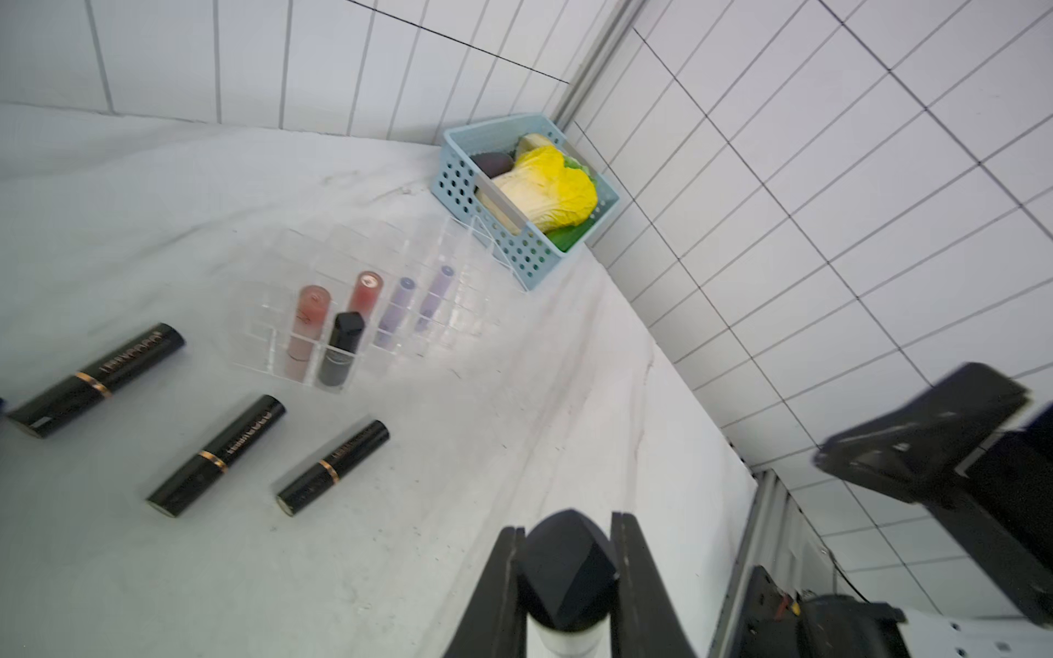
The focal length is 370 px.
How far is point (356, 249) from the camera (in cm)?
38.8
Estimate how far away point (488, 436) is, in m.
0.368
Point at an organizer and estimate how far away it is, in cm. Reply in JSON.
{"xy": [312, 256], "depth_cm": 35.5}
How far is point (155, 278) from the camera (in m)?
0.273
